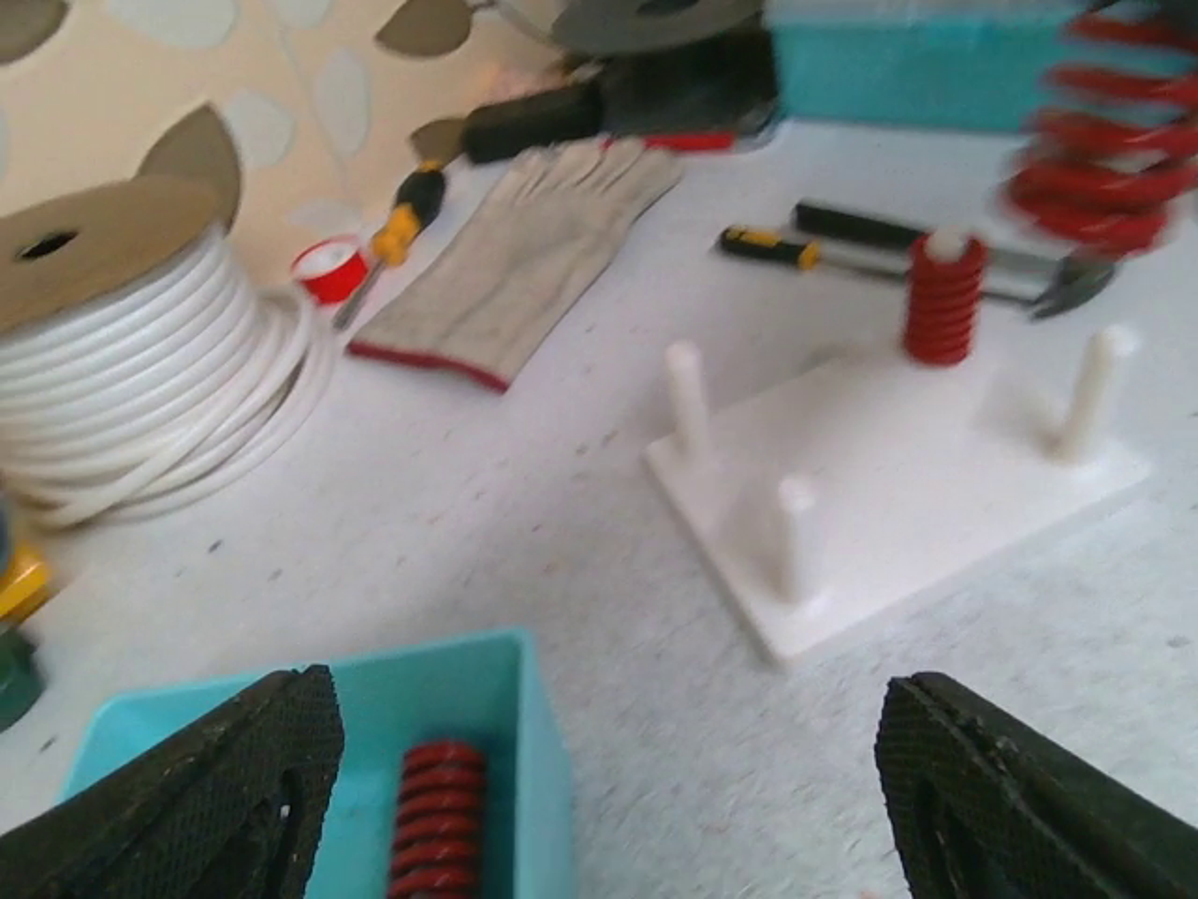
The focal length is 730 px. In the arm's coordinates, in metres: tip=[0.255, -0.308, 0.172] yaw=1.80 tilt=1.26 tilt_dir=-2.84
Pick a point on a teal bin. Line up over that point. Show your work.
Teal bin: at (534, 733)
Spot straight below the gripper: below the picture
Gap right in the picture ≈ -0.046 m
Gap up in the picture ≈ 0.048 m
Picture right, in the arm's axes = (cos(yaw), sin(yaw)) = (cos(1.80), sin(1.80)) = (-0.227, 0.974)
Picture up, in the arm's axes = (-sin(yaw), cos(yaw)) = (-0.974, -0.227)
Move = gap right * picture right + gap up * picture up = -0.046 * (-0.227, 0.974) + 0.048 * (-0.974, -0.227) = (-0.036, -0.056) m
Target = tip + move = (0.255, -0.308) + (-0.036, -0.056) = (0.219, -0.364) m
Length of the move = sqrt((-0.036)^2 + (-0.056)^2) = 0.067 m
Lined up before moving (within 0.02 m)? 0.067 >= 0.02, so no
